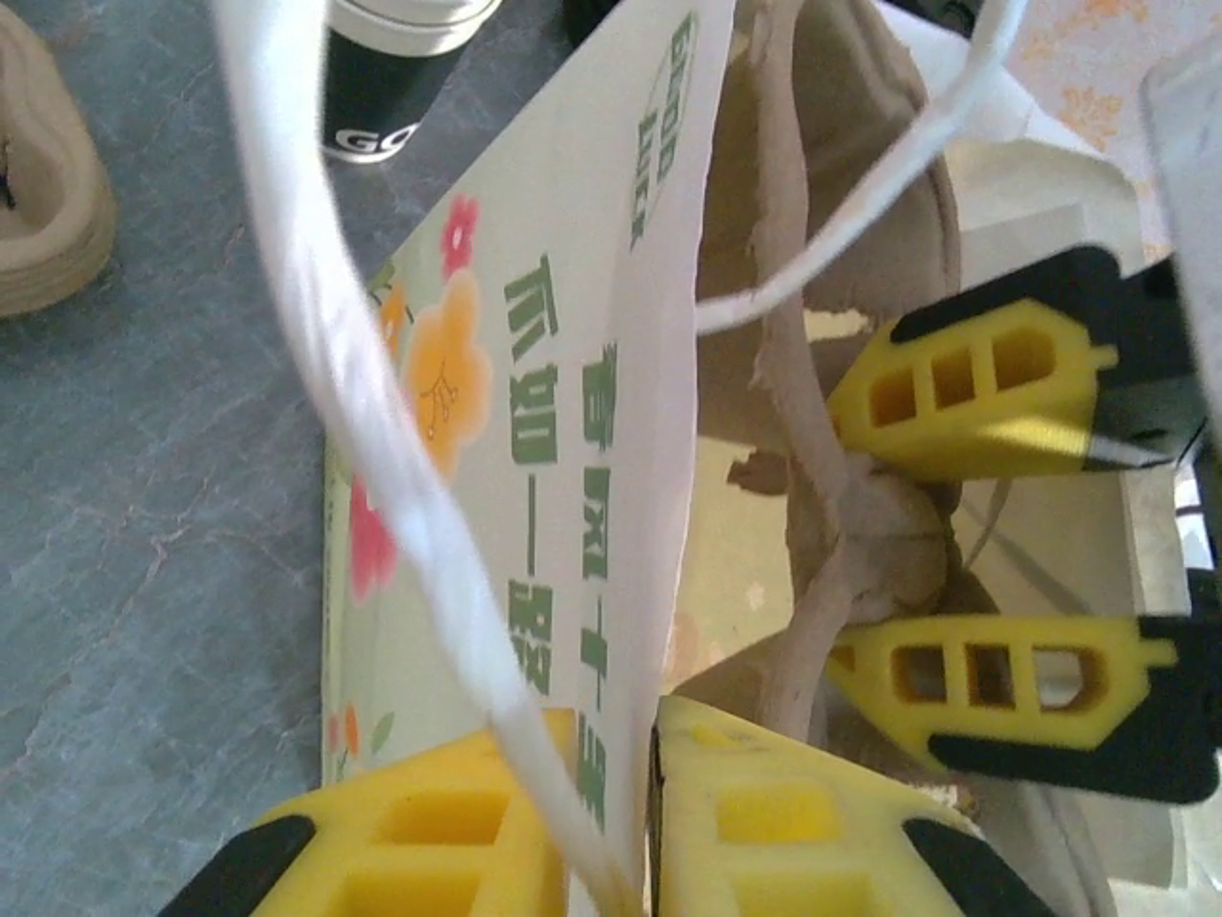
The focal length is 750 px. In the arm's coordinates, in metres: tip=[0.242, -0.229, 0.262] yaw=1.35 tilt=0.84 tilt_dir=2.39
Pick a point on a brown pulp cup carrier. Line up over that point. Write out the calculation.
Brown pulp cup carrier: at (58, 201)
Spot straight below the gripper: (330, 679)
Error right in the image: about -0.103 m
Error up in the image: about 0.154 m
Image right, in the arm's axes = (cos(yaw), sin(yaw)) = (cos(1.35), sin(1.35)) = (0.219, 0.976)
Image up, in the arm's axes = (-sin(yaw), cos(yaw)) = (-0.976, 0.219)
Move = error right * image right + error up * image up = -0.103 * (0.219, 0.976) + 0.154 * (-0.976, 0.219) = (-0.173, -0.067) m
Target = tip + move = (0.242, -0.229) + (-0.173, -0.067) = (0.069, -0.296) m
Length of the move = sqrt((-0.173)^2 + (-0.067)^2) = 0.186 m
Lined up before moving (within 0.02 m)? 0.186 >= 0.02, so no
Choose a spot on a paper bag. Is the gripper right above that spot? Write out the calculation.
Paper bag: at (537, 304)
Spot straight below the gripper: (330, 679)
Error right in the image: about -0.002 m
Error up in the image: about 0.067 m
Image right, in the arm's axes = (cos(yaw), sin(yaw)) = (cos(1.35), sin(1.35)) = (0.219, 0.976)
Image up, in the arm's axes = (-sin(yaw), cos(yaw)) = (-0.976, 0.219)
Move = error right * image right + error up * image up = -0.002 * (0.219, 0.976) + 0.067 * (-0.976, 0.219) = (-0.066, 0.013) m
Target = tip + move = (0.242, -0.229) + (-0.066, 0.013) = (0.176, -0.216) m
Length of the move = sqrt((-0.066)^2 + 0.013^2) = 0.067 m
Lined up (within 0.02 m)? 0.067 >= 0.02, so no
